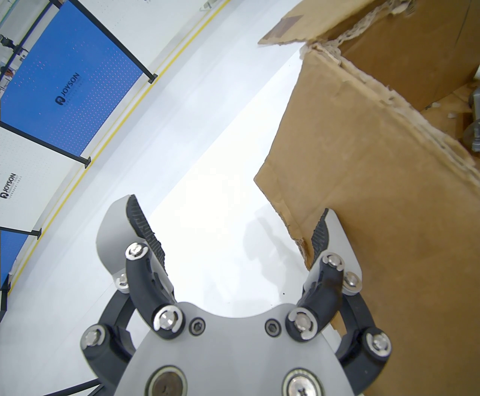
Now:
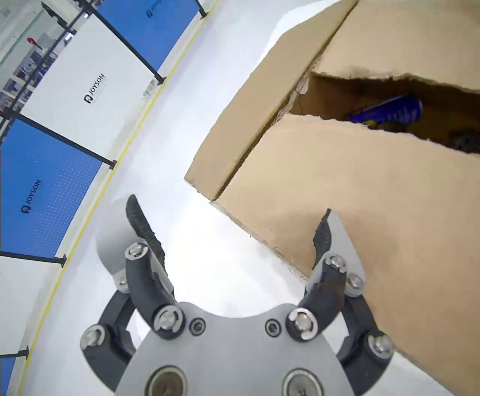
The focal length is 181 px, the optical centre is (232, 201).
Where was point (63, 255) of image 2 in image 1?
[88, 157]
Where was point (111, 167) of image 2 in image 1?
[150, 80]
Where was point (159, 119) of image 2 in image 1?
[214, 38]
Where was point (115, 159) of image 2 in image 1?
[156, 73]
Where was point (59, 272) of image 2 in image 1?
[81, 172]
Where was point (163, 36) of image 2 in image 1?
out of view
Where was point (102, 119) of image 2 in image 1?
[153, 22]
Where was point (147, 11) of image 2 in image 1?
out of view
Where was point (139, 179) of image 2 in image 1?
[175, 101]
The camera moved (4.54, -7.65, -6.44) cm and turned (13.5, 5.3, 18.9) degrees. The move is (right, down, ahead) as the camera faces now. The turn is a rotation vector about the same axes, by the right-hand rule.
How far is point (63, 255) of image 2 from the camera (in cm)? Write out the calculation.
In image 1: (88, 157)
Lens distortion: too large to triangulate
Estimated depth ≈ 217.1 cm
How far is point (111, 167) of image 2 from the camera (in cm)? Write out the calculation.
In image 1: (150, 80)
Lens distortion: too large to triangulate
Estimated depth ≈ 235.6 cm
